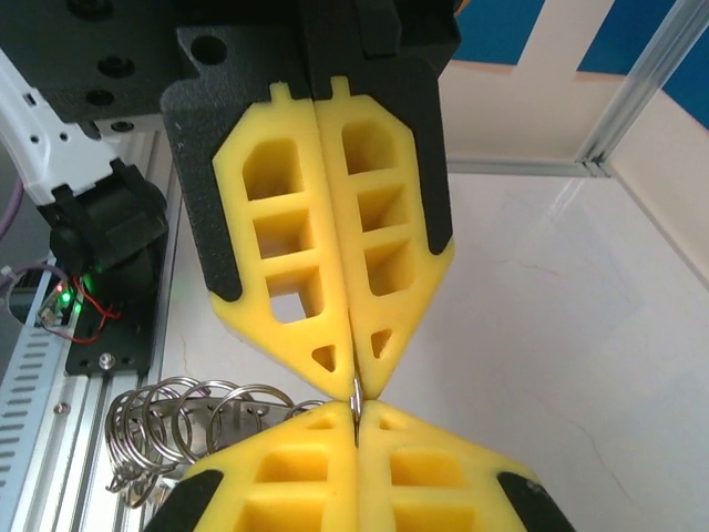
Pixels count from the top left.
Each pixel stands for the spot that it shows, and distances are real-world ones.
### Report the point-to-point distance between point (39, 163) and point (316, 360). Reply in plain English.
Approximately 13.0 inches.

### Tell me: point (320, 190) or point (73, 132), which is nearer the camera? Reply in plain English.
Point (320, 190) is closer to the camera.

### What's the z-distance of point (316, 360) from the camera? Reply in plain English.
Roughly 3.4 inches from the viewpoint.

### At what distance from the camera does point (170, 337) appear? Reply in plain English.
It's roughly 16.9 inches from the lens.

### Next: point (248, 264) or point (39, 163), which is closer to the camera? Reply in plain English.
Point (248, 264) is the nearer one.

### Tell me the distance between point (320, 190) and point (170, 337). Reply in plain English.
The distance is about 15.7 inches.

